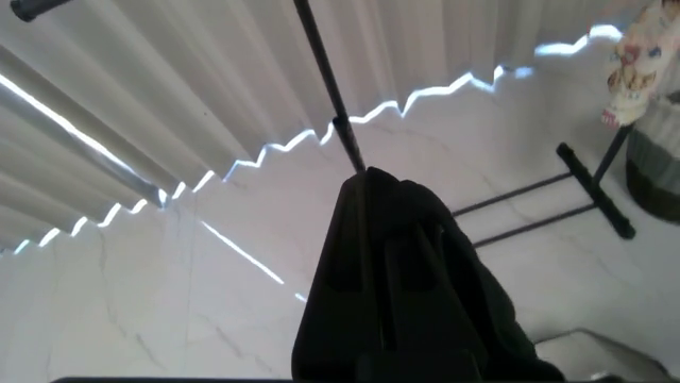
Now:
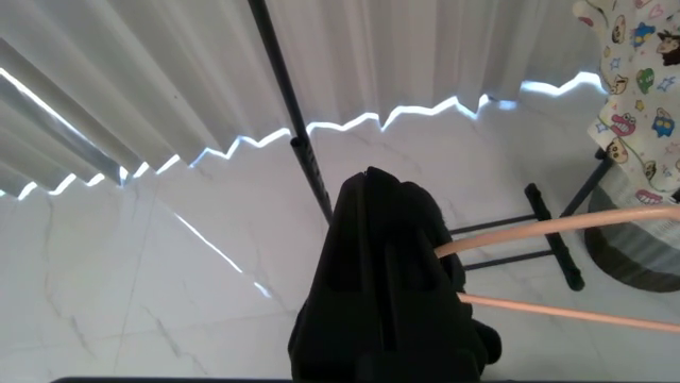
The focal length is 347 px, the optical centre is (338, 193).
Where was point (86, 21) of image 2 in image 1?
[120, 54]
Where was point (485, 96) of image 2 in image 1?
[499, 67]
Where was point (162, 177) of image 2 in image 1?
[198, 194]
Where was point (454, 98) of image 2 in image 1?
[468, 74]
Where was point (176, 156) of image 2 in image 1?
[211, 172]
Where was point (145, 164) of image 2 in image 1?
[182, 184]
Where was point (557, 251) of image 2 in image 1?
[600, 203]
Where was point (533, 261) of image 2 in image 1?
[577, 217]
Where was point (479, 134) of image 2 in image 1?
[500, 105]
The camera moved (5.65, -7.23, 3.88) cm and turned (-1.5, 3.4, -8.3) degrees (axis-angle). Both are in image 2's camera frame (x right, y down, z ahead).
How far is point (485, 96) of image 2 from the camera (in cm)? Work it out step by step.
Match in image 1: (499, 67)
Lens distortion: small
With the camera's turn undone = (499, 67) rotated by (1.5, -3.4, 8.3) degrees = (493, 83)
Parallax in y = 83 - 96 = -13 px
Pixels from centre = 83 - 193 = -110 px
Depth = (focal length * move down - pixels from centre * move ahead) / parallax = (347 * (-7.23) - (-110) * 3.88) / (-13) = (-2508.81 - (-426.8)) / (-13) = -2082.01 / (-13) = 160.2 cm
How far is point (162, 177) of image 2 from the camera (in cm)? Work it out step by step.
Match in image 1: (198, 194)
Lens distortion: small
With the camera's turn undone = (198, 194) rotated by (1.5, -3.4, 8.3) degrees = (175, 163)
Parallax in y = 163 - 177 = -14 px
Pixels from centre = 163 - 193 = -30 px
Depth = (focal length * move down - pixels from centre * move ahead) / parallax = (347 * (-7.23) - (-30) * 3.88) / (-14) = (-2508.81 - (-116.4)) / (-14) = -2392.41 / (-14) = 170.9 cm
